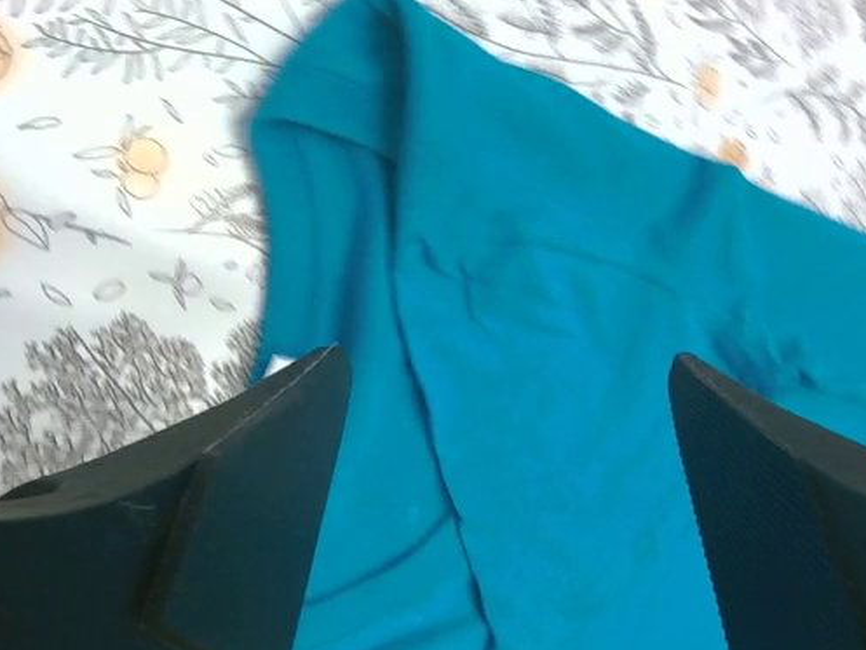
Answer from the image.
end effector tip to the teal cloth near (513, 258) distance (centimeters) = 9.7
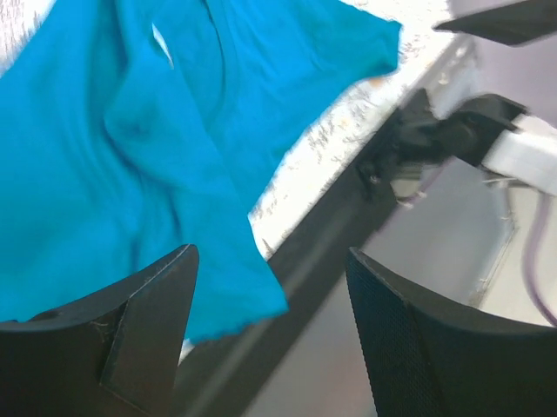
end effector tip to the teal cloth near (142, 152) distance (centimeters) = 15.8
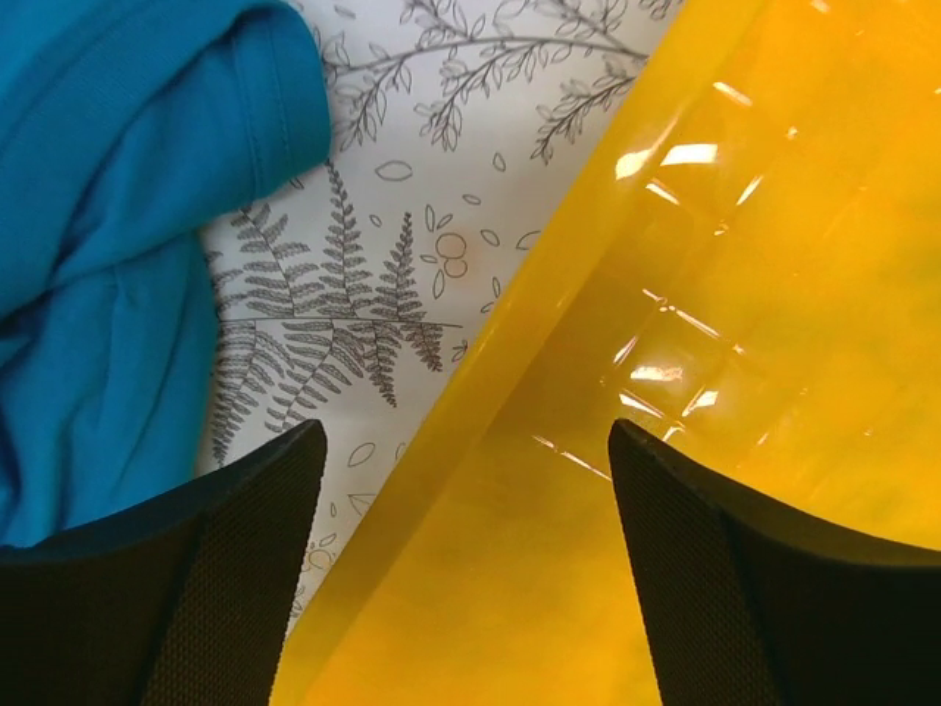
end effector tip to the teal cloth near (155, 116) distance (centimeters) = 10.9
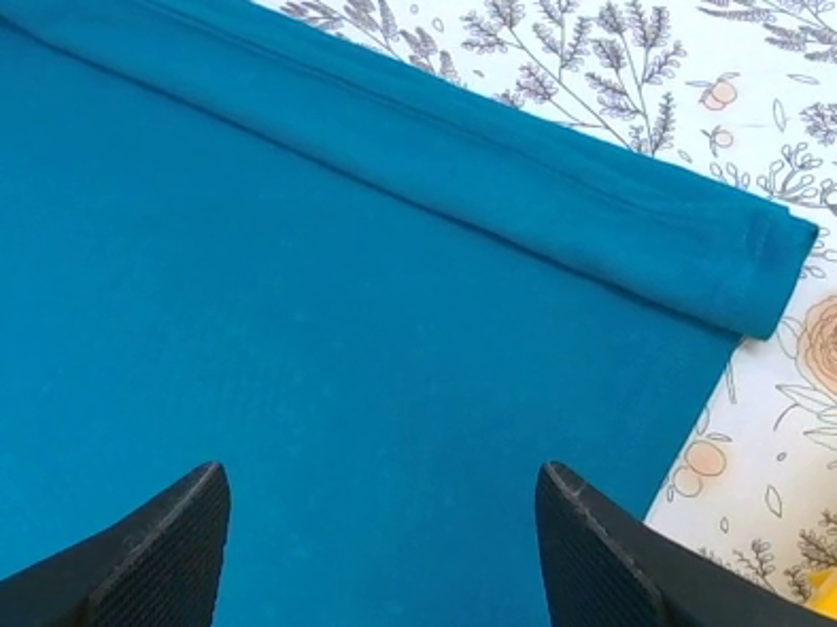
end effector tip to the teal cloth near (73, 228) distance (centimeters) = 22.4
